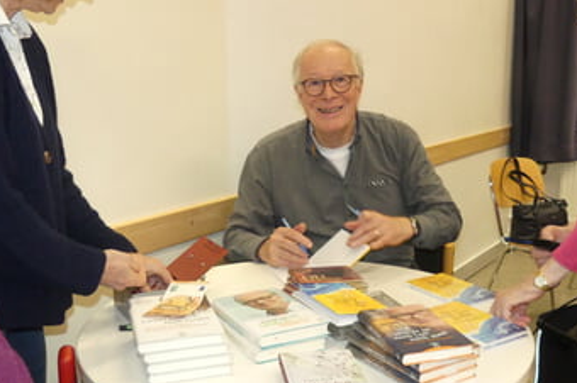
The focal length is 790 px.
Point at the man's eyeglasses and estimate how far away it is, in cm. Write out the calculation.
Location: (331, 82)
Edges: (302, 87), (360, 78)
Apparent span = sqrt((360 - 302)^2 + (87 - 78)^2) = 59 px
True span: about 13.7 cm
Distance = focal length * true span / apparent span = 790 * 13.7 / 59 = 183.4 cm
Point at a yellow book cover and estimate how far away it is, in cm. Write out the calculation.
Location: (479, 324)
Edges: (431, 307), (523, 336)
Apparent span = sqrt((523 - 431)^2 + (336 - 307)^2) = 96 px
True span: about 16.9 cm
Distance = focal length * true span / apparent span = 790 * 16.9 / 96 = 139.1 cm
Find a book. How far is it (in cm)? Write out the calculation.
Location: (396, 365)
Edges: (330, 333), (476, 366)
Apparent span = sqrt((476 - 330)^2 + (366 - 333)^2) = 150 px
True span: about 23.3 cm
Distance = focal length * true span / apparent span = 790 * 23.3 / 150 = 122.7 cm
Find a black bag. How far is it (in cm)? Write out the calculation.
Location: (533, 209)
Edges: (516, 158), (538, 236)
Apparent span = sqrt((538 - 516)^2 + (236 - 158)^2) = 81 px
True span: about 23.4 cm
Distance = focal length * true span / apparent span = 790 * 23.4 / 81 = 228.2 cm
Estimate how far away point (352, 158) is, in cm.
191.2
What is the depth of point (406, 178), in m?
1.957
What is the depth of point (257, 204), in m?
1.849
